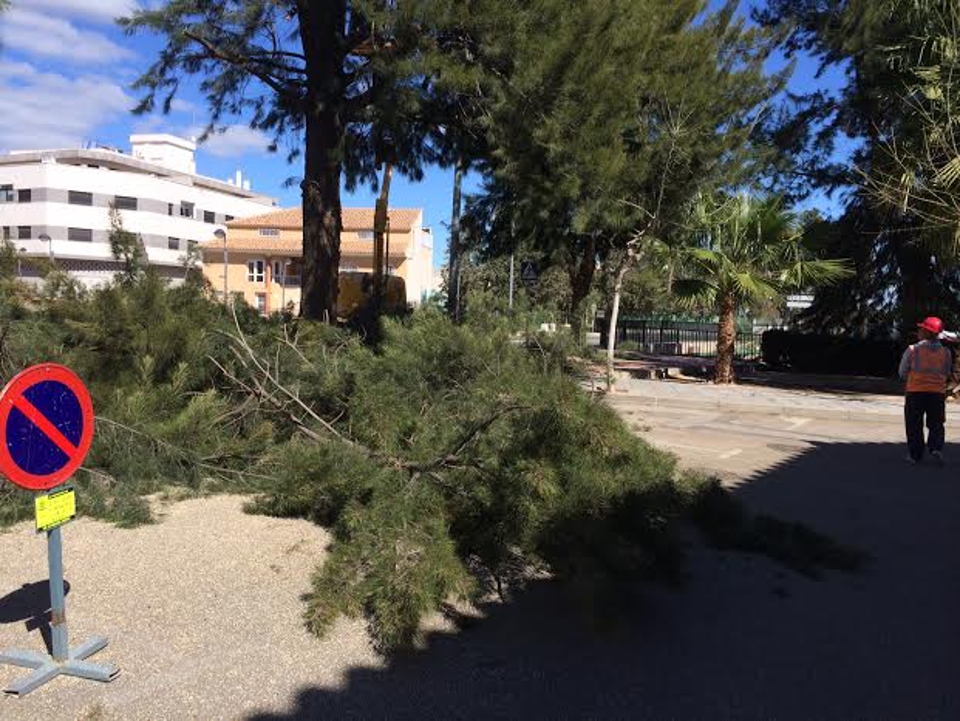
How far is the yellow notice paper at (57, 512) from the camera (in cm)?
352.5
